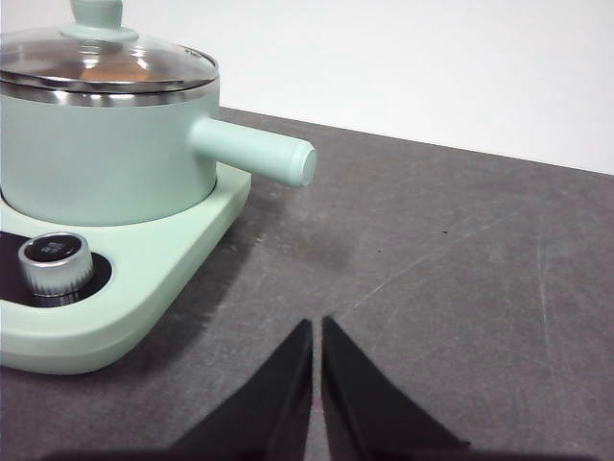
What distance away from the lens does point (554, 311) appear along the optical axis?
1.181ft

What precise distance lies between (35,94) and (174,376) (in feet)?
0.585

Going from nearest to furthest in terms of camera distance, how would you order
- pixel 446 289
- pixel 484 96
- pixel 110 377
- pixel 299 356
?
1. pixel 299 356
2. pixel 110 377
3. pixel 446 289
4. pixel 484 96

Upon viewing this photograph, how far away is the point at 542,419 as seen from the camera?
266 millimetres

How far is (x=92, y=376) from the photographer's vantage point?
0.826ft

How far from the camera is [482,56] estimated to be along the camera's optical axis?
2.096ft

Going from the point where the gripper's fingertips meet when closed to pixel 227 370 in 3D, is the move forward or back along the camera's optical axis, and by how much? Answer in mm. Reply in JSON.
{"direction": "forward", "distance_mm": 145}

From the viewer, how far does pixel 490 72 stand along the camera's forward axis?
64.6cm

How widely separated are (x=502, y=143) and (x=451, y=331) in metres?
0.466

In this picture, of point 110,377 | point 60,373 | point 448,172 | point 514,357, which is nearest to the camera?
point 60,373

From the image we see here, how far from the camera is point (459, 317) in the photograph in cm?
33.9

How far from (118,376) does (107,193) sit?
0.112 metres

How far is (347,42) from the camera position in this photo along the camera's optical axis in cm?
66.5

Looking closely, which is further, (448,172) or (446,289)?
(448,172)

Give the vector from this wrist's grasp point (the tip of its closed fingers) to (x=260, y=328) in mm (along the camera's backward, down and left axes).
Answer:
(-178, 40, 39)

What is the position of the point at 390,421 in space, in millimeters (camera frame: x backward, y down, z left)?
(-73, 32, -13)

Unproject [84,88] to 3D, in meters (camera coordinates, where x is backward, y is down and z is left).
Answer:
(-0.242, -0.078, 0.128)

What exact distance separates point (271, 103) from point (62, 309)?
0.573 m

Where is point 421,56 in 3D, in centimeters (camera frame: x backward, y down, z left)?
(-65.4, -26.0, -16.1)

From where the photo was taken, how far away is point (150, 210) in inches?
11.61

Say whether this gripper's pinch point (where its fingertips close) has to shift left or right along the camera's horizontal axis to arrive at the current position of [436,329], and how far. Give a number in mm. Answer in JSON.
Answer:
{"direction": "right", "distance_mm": 90}

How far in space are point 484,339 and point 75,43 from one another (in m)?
0.344

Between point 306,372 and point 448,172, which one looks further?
point 448,172

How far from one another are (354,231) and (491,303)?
142 millimetres

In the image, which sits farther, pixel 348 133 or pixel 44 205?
pixel 348 133

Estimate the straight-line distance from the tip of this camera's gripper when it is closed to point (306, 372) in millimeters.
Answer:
24

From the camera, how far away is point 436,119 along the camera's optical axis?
0.692m
